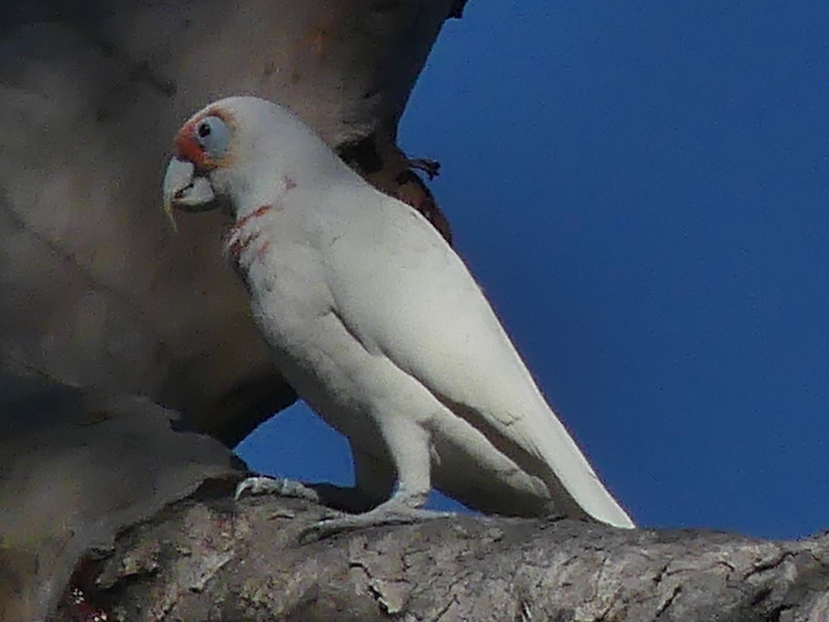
**Question:** I need to know: is the white cockatoo nearer the camera than pixel <13, 182> is? True or false?
**Answer:** true

**Question:** Could you estimate how far pixel <316, 310> is from the camera? I need it in m.
**Answer:** Along the camera's viewing axis, pixel <316, 310> is 1.26 meters out.

**Question:** From the camera, how far is pixel <470, 318>? I need it in m.
**Answer:** Relative to the camera, pixel <470, 318> sits at a depth of 1.27 meters.

